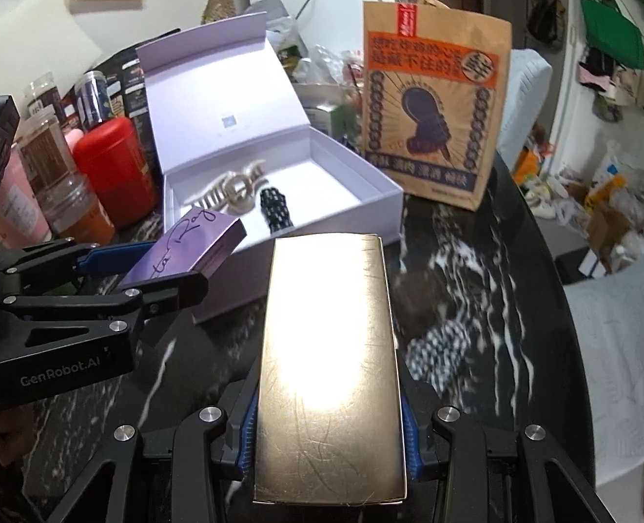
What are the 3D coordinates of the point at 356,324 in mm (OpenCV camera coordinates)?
(11, 21, 99)

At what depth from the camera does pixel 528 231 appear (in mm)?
300

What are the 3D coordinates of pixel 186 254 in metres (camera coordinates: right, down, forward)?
(-0.076, -0.004, 0.158)

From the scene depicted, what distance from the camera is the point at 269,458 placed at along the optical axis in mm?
74

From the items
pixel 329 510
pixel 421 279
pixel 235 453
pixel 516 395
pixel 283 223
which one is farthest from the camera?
pixel 283 223

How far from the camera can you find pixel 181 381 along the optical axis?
8.43 inches

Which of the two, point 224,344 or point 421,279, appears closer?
point 224,344

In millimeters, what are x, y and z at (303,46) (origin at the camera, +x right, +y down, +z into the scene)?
(-46, -508, 574)

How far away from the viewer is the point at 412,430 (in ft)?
0.228

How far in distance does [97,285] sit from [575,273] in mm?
1523

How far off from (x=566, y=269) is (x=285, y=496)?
4.598 feet

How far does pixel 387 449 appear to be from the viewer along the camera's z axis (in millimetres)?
73

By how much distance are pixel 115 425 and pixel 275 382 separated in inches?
8.39

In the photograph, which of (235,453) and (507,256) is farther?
(507,256)

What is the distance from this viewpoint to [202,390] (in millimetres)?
208

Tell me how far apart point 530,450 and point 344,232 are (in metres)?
0.231

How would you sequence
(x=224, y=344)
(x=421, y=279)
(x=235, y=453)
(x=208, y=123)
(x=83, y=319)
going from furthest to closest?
(x=208, y=123)
(x=421, y=279)
(x=224, y=344)
(x=83, y=319)
(x=235, y=453)

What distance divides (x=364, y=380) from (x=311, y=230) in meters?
0.175

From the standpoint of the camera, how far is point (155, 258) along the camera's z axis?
16.2 centimetres

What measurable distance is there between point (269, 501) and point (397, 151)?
34.8 centimetres

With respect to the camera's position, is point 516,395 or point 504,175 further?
point 504,175

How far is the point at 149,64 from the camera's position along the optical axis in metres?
0.360

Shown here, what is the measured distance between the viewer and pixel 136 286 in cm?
11.9
